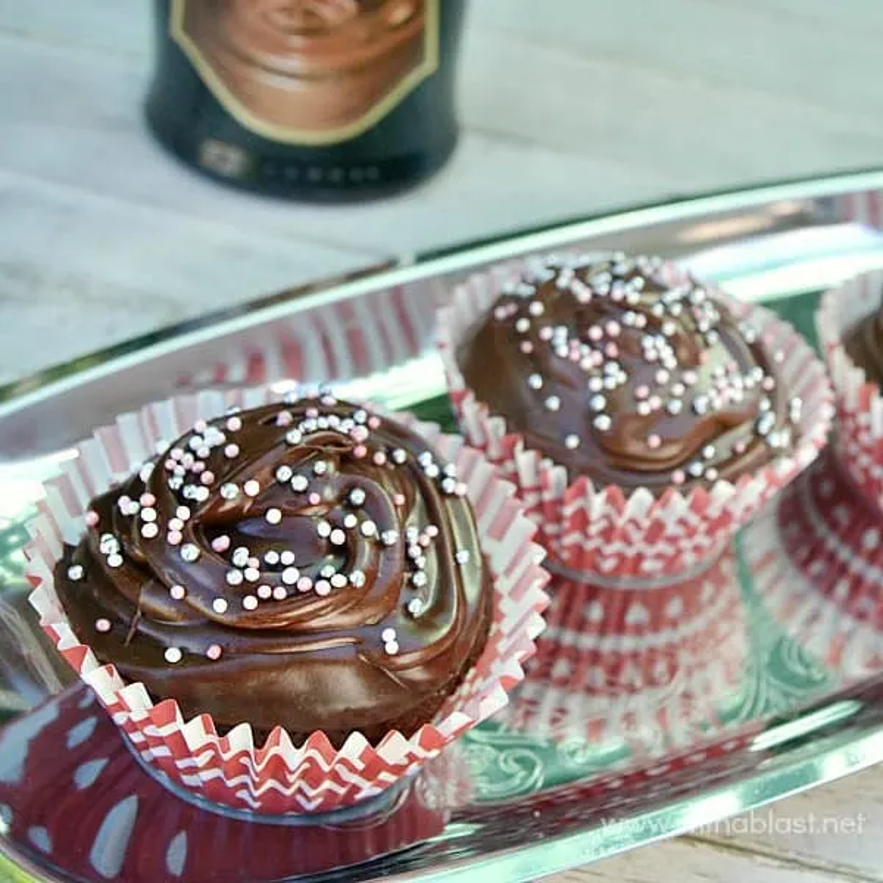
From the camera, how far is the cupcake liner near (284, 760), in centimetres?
27.0 centimetres
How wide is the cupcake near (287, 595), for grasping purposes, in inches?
2.8 inches
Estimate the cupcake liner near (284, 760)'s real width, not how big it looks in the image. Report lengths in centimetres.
6.9 centimetres
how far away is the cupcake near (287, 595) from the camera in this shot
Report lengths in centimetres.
27.5 centimetres
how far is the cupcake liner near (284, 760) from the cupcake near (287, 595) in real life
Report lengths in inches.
0.9 inches
